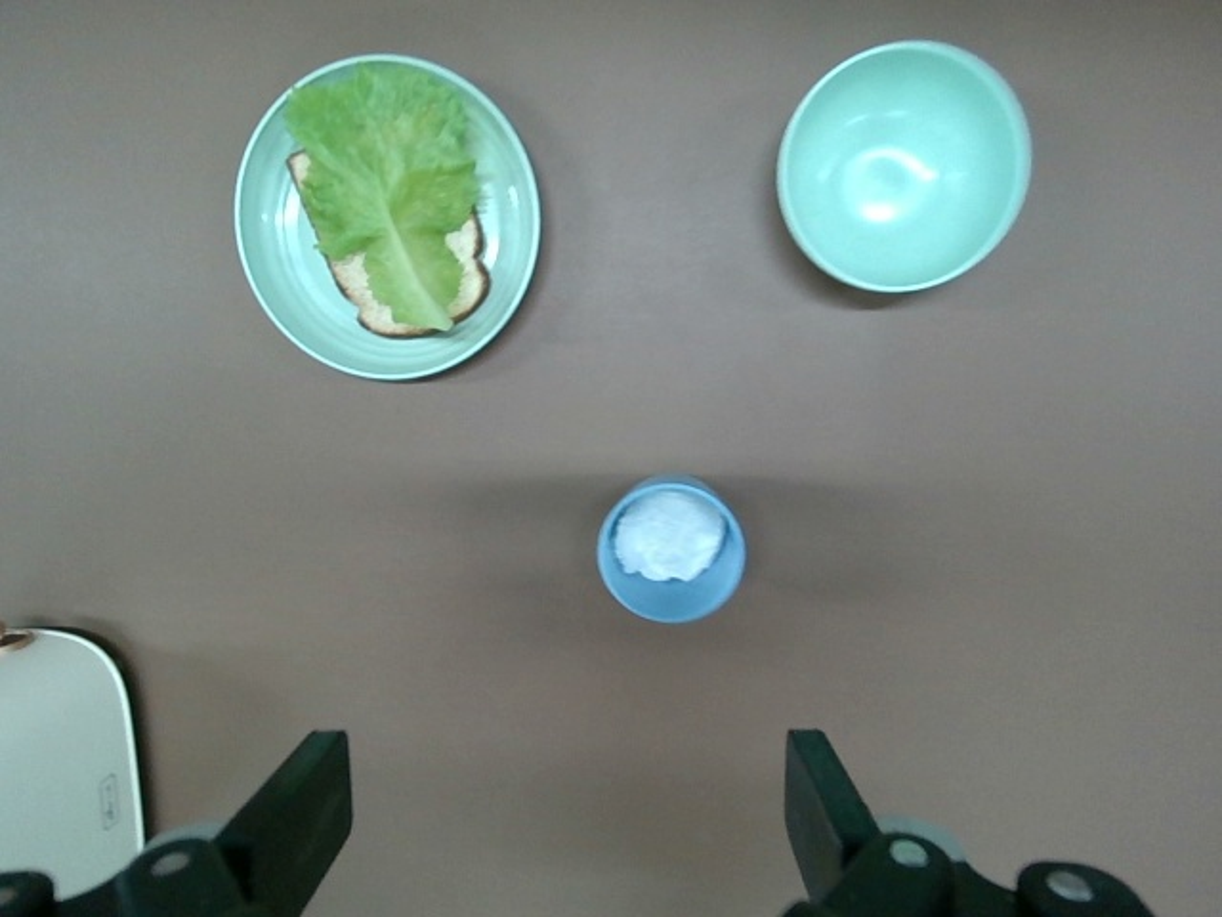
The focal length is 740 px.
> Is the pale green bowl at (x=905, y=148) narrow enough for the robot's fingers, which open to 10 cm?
No
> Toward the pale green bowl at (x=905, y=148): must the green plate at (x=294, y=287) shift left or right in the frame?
right
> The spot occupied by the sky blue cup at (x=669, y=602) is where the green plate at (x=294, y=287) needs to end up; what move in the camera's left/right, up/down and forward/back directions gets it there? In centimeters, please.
right by 24.6; down by 20.0; back by 5.2
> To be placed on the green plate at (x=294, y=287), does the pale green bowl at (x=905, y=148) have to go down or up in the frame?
down
